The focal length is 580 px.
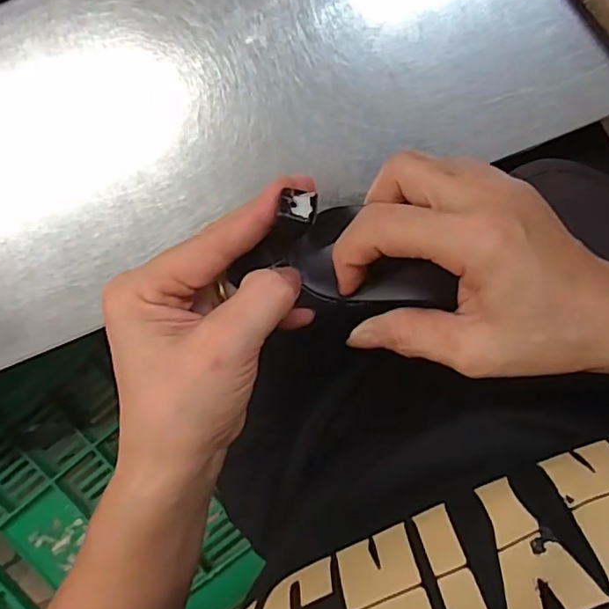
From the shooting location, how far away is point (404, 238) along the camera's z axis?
8.92 inches

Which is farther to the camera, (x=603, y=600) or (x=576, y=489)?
(x=576, y=489)

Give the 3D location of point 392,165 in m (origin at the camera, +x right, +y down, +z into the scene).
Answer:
(0.041, -0.063, 0.253)

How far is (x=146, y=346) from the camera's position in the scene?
24.4 cm

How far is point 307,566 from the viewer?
0.756ft

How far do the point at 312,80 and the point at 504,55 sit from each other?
4.41 inches

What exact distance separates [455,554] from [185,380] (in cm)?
12.0

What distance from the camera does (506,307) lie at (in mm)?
223

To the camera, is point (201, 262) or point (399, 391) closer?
point (201, 262)

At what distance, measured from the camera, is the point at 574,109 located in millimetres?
319

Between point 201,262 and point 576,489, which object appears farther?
point 201,262

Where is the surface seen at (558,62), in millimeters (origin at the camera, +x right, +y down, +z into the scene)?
(147, -140, 312)

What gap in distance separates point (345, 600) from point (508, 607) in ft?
0.184

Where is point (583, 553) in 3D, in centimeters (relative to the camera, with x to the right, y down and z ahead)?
(9.2, 8.1, 18.3)

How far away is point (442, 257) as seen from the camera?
226mm

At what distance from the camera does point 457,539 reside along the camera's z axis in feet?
0.690

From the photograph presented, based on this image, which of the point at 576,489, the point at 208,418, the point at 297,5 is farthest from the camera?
the point at 297,5

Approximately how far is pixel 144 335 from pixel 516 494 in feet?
0.518

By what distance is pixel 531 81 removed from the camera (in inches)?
12.46

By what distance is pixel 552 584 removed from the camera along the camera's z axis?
18.3 centimetres

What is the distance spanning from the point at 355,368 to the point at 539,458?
7.55 inches

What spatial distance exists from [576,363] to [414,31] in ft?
0.695

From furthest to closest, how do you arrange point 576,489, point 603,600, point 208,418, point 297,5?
point 297,5
point 208,418
point 576,489
point 603,600
